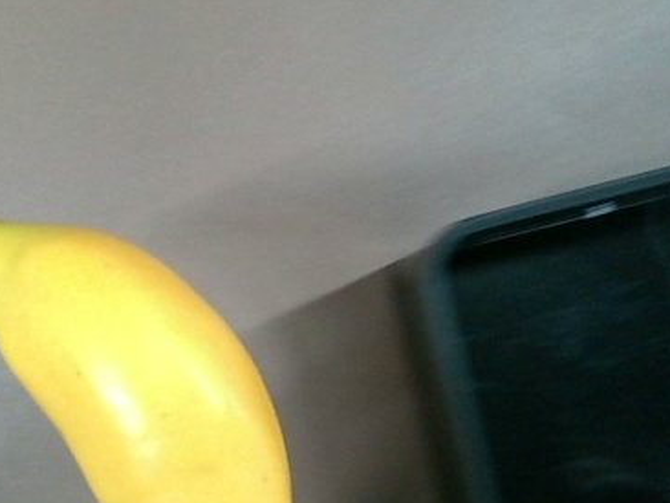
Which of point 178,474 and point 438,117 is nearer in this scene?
point 178,474

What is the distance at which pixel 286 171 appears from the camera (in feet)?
0.92

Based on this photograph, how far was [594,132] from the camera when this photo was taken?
29.3cm

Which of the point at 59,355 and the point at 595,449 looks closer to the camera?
the point at 59,355

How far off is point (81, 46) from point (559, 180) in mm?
192

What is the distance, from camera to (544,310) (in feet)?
0.94

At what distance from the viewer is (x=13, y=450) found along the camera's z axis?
266mm

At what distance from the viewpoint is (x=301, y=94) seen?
0.28 meters

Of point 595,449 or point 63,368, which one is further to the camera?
point 595,449

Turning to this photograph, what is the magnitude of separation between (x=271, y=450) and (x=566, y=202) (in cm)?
10.2

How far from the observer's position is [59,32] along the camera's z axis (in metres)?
0.27

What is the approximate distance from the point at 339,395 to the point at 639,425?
120mm

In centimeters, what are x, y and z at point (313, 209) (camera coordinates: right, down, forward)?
(-0.9, -1.6, 28.1)

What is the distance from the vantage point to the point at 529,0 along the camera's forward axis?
0.956 ft

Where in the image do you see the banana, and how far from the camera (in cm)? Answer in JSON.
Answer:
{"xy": [152, 447], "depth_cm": 12.1}

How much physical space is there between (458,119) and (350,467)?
5.64 inches

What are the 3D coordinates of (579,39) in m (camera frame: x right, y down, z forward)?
(0.093, -0.081, 0.293)

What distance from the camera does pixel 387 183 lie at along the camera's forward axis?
0.28m
